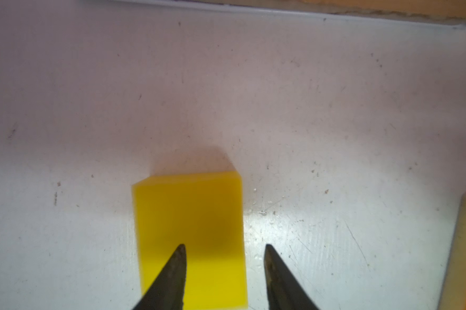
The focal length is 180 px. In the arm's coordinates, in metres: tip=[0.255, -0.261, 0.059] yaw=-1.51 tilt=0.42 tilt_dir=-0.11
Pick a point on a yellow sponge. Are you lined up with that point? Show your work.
Yellow sponge: at (188, 213)
Where the gripper would land: (220, 237)
Offset right in the image ≈ -0.020 m
Offset up in the image ≈ 0.015 m
Image right, in the arm's axes = (cos(yaw), sin(yaw)) = (cos(-1.51), sin(-1.51)) = (0.061, -0.998)
Image up, in the arm's axes = (-sin(yaw), cos(yaw)) = (0.998, 0.061)
Move = offset right × image right + offset up × image up = -0.020 × (0.061, -0.998) + 0.015 × (0.998, 0.061) = (0.014, 0.021) m
Target = tip + move = (0.255, -0.261) + (0.014, 0.021) = (0.269, -0.240) m
Length of the move = √(0.014² + 0.021²) = 0.025 m
Lined up (within 0.02 m)? 0.025 ≥ 0.02, so no
